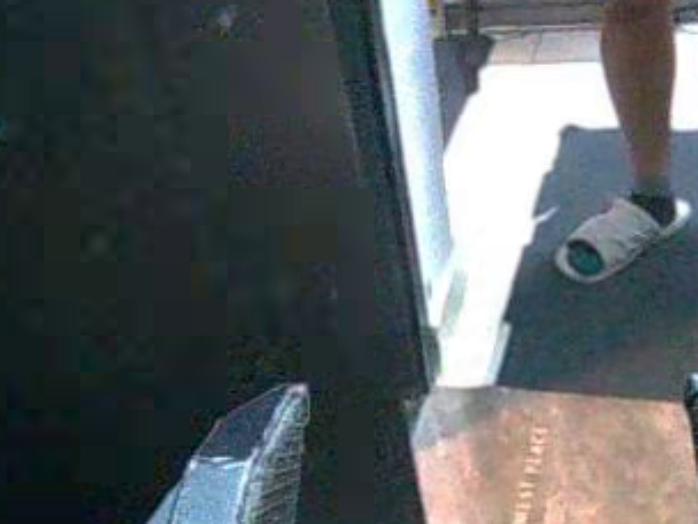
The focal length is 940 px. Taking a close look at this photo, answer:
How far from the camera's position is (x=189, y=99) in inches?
8.06

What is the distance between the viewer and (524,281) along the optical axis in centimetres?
139.7

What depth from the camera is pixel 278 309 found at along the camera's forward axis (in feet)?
0.830

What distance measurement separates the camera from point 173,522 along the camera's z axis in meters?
0.083

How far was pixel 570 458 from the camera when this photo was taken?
1119mm

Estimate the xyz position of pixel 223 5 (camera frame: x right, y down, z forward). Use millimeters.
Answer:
(-29, -58, 217)

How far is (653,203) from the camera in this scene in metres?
1.402

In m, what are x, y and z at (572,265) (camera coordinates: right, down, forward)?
(0.333, 0.006, 1.385)

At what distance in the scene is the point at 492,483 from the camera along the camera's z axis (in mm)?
1106

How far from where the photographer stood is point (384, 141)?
1.041m

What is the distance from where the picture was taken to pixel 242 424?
102 mm
